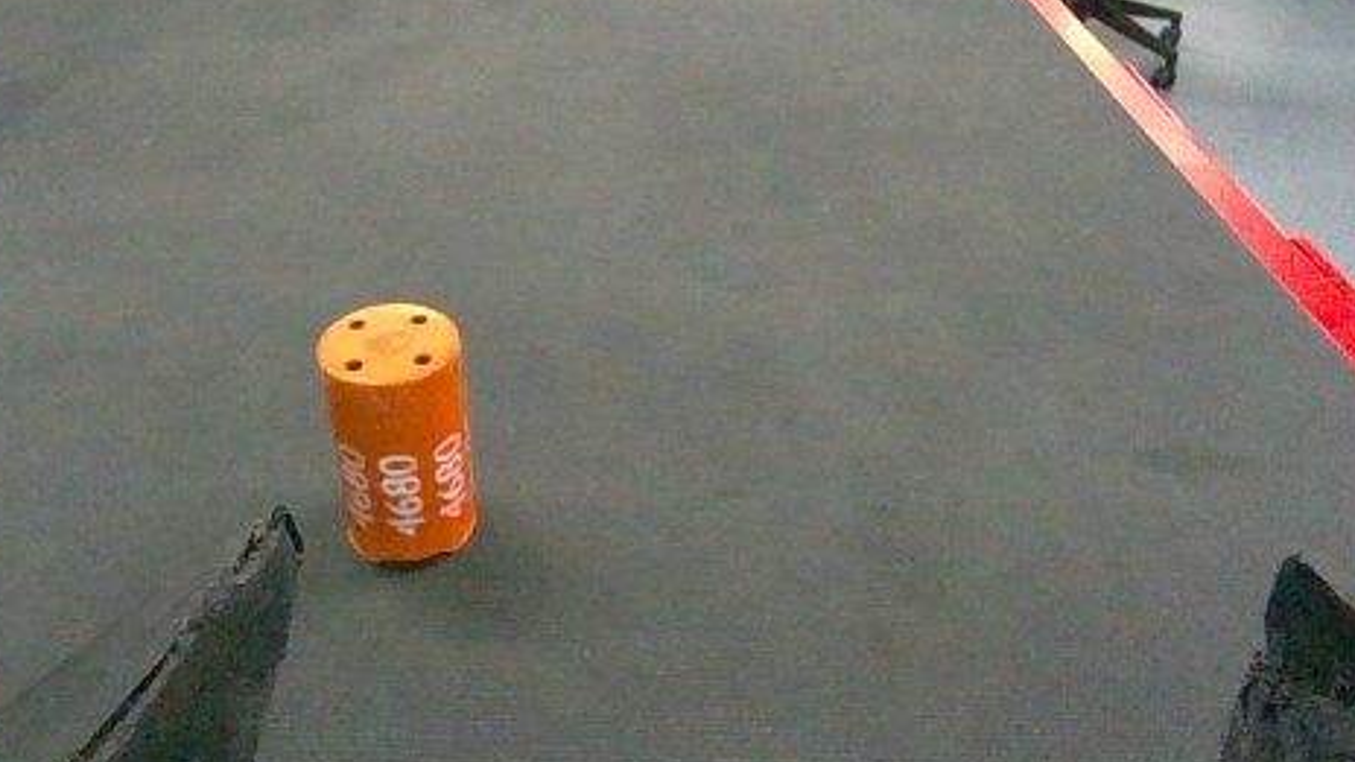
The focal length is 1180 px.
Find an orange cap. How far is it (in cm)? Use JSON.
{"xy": [398, 430], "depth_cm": 36.8}
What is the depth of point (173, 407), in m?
0.47
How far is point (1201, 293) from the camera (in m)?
0.58
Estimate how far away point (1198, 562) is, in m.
0.41
